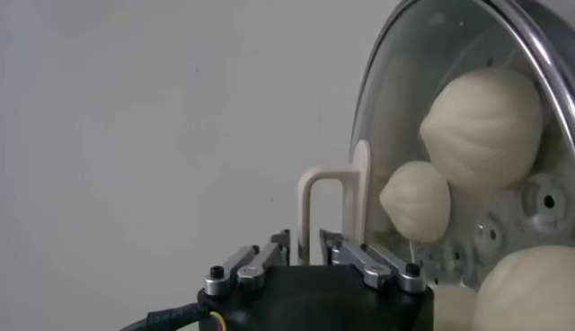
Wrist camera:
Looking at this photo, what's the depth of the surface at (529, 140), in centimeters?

16.0 cm

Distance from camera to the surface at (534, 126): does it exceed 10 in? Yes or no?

No

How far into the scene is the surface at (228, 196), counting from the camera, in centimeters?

54.2 cm

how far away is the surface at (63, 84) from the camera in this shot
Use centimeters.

51.2 cm

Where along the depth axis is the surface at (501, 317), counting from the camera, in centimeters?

13.8 cm

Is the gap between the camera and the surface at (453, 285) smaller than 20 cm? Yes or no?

No

